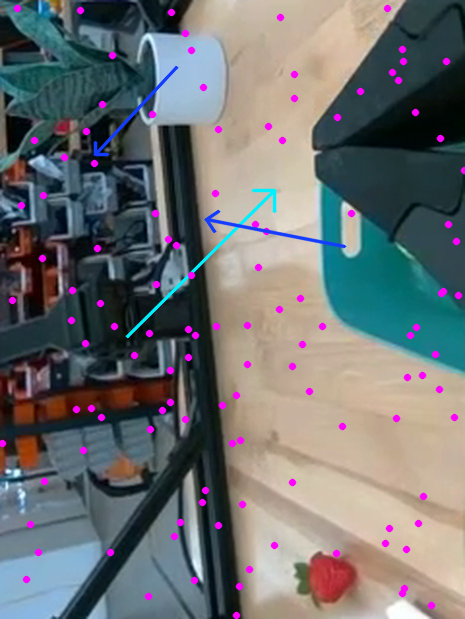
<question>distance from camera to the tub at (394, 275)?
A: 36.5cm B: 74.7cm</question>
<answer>A</answer>
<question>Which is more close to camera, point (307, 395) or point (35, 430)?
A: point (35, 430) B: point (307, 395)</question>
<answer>B</answer>
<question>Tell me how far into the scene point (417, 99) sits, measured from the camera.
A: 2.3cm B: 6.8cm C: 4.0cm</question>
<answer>B</answer>
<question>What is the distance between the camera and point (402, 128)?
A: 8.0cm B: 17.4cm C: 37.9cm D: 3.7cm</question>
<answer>A</answer>
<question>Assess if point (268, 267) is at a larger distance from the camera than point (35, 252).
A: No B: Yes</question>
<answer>A</answer>
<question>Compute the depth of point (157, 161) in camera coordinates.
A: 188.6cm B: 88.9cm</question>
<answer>B</answer>
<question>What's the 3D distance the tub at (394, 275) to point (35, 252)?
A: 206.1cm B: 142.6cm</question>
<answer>A</answer>
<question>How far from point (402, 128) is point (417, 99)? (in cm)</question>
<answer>1.1cm.</answer>
